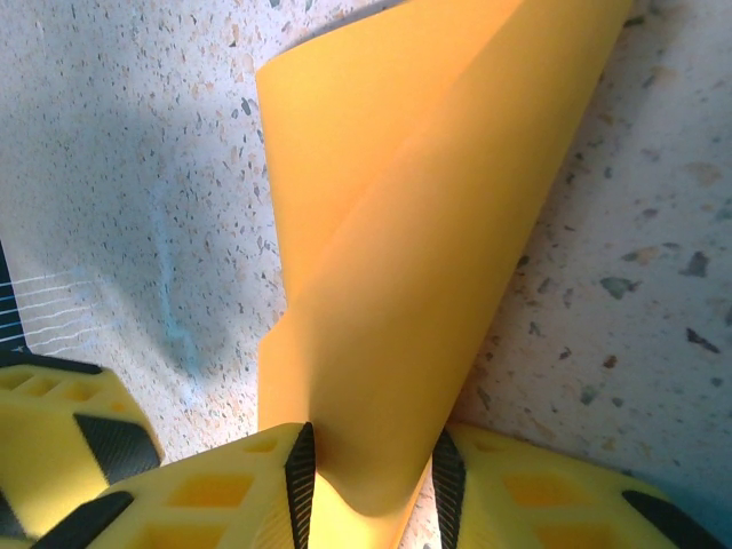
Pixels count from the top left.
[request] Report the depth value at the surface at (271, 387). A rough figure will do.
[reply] 5 inches
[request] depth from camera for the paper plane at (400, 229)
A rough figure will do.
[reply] 3 inches
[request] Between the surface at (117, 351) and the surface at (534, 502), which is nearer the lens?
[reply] The surface at (534, 502)
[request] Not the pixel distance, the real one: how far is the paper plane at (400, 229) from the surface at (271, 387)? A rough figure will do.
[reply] 3 inches
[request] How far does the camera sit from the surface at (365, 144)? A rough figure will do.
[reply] 3 inches
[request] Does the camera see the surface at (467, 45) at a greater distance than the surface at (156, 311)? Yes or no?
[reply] No
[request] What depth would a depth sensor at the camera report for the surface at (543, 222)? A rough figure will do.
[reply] 3 inches
